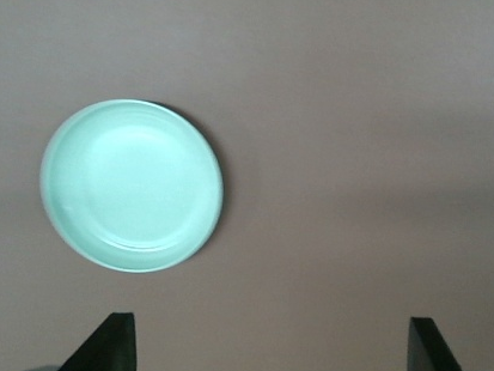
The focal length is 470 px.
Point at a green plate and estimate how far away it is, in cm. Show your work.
Position in the image: (129, 174)
Endpoints: (41, 177), (221, 194)
Size in the image = √((221 - 41)² + (194 - 177)²) = 181 px
True size ≈ 20.1 cm
Distance = focal length × true size / size in the image = 470 × 20.1 / 181 = 52.2 cm
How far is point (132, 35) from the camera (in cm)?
51.3
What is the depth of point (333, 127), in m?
0.53
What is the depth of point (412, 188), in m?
0.55
